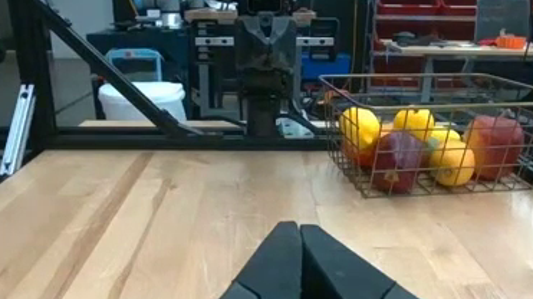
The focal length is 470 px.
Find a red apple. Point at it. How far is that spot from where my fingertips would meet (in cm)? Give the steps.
Where the fingertips would meet: pixel (303, 240), depth ≈ 10.9 cm
Red apple: pixel (401, 147), depth ≈ 60.3 cm
Ahead = object depth - fingertip depth = 60.3 - 10.9 = 49.4 cm
Right of the fingertips ≈ 17.5 cm
Down from the fingertips ≈ -3.7 cm
Straight-line distance = sqrt(ahead^2 + right^2 + down^2) = sqrt(49.4^2 + 17.5^2 + (-3.7)^2) = 52.5 cm
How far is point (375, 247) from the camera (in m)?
0.472
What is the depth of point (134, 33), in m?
2.648
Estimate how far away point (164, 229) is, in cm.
50.8
